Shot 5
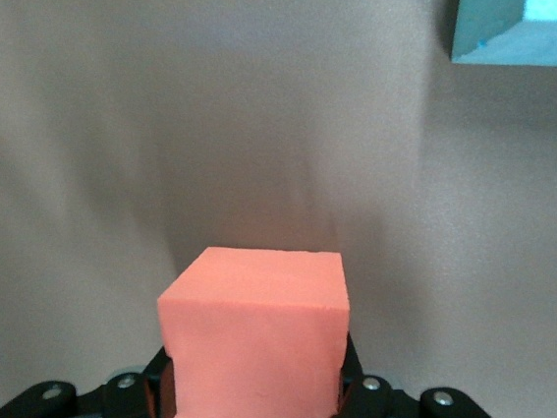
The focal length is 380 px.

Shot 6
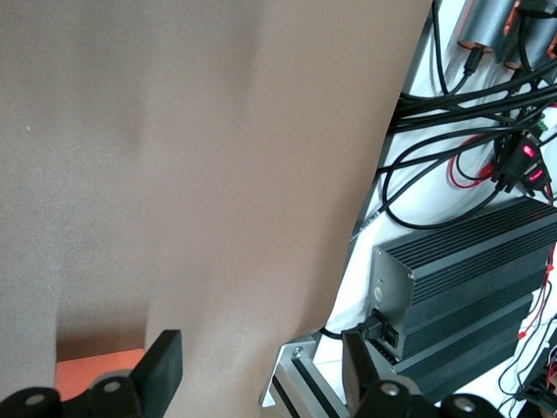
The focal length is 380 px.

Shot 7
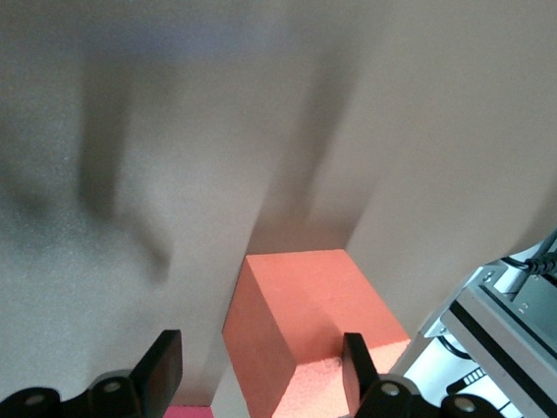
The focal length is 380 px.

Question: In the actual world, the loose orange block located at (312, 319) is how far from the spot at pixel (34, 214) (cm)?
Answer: Close to 11.2 cm.

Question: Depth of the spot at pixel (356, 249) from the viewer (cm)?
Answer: About 21.5 cm from the camera.

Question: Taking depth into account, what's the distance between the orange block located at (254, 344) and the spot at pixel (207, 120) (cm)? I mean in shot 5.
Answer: It comes to 10.0 cm.

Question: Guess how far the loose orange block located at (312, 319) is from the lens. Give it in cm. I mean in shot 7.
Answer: I'd say 16.1 cm.

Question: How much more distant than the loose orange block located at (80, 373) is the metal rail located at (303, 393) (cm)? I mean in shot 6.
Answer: My estimate is 7.1 cm.

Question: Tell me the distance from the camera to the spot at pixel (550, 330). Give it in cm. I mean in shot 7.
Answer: 35.0 cm from the camera.

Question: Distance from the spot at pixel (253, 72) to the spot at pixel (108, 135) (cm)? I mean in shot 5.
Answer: I'd say 7.4 cm.

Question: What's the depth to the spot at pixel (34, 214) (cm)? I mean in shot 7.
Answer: It's about 13.2 cm away.

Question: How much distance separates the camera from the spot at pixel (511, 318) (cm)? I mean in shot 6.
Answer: The depth is 49.5 cm.

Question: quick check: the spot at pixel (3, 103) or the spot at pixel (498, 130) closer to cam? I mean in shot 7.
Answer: Looks like the spot at pixel (3, 103).

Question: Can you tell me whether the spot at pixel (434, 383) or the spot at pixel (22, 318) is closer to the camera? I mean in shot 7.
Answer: The spot at pixel (22, 318), it seems.

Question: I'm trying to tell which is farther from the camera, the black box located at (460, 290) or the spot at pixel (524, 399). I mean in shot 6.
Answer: The spot at pixel (524, 399) is deeper.

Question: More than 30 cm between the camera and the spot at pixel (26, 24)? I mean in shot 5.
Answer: No.

